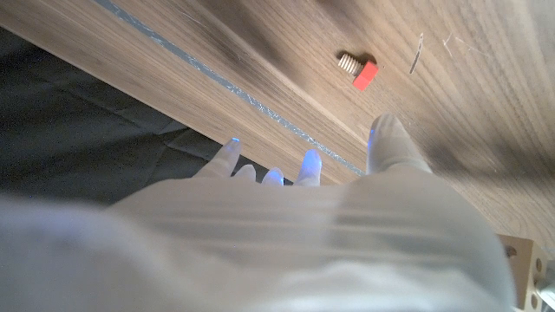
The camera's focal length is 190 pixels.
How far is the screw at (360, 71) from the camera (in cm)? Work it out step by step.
Physical size ≈ 3.4 cm
Opposite edges: (341, 59), (371, 79)
Apparent size = √((371 − 341)² + (79 − 59)²) = 36 px
Depth = focal length × physical size ÷ apparent size = 190 × 3.4 ÷ 36 = 17.9 cm
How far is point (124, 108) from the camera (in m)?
0.423
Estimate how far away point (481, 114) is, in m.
0.200
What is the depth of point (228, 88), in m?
0.294
